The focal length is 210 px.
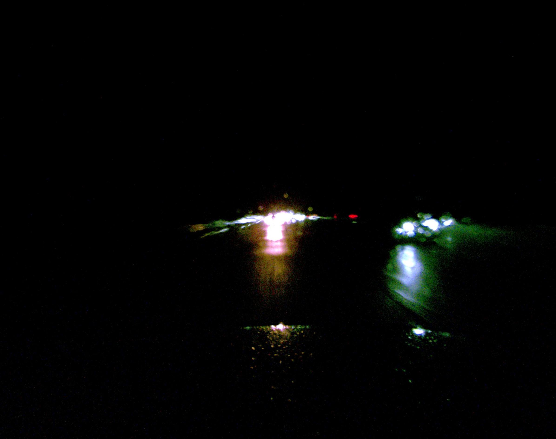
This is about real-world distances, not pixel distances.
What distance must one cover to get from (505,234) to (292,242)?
1338 centimetres

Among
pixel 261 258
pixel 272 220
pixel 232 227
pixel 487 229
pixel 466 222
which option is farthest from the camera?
pixel 272 220

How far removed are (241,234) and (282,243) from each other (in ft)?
23.5

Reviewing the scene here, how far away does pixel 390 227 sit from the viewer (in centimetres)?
1318

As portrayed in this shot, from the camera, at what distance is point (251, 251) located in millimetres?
10045

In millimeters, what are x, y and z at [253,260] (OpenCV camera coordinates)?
(-938, 1548, 7912)

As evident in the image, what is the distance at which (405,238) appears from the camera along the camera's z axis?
13.1 m

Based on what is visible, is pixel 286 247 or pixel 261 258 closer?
pixel 261 258

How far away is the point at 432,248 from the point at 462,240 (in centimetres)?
383

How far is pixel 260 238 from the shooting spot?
1519cm

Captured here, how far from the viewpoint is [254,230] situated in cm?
2290

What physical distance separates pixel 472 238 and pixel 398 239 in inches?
161

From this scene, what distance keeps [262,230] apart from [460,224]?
17.0 metres

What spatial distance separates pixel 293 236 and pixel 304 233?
1921 millimetres

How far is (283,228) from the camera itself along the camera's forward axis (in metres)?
25.3

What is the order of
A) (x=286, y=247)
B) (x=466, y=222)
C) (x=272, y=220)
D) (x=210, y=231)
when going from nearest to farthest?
(x=286, y=247) < (x=466, y=222) < (x=210, y=231) < (x=272, y=220)

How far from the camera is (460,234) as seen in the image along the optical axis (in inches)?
569

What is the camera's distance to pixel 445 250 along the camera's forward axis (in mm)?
8952

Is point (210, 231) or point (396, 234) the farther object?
point (210, 231)

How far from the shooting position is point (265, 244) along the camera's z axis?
40.2 feet

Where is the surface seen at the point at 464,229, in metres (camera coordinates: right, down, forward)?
(14.13, 0.76, 16.48)

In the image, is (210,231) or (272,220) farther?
(272,220)

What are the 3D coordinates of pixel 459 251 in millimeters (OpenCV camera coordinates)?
(7311, 1286, 8760)
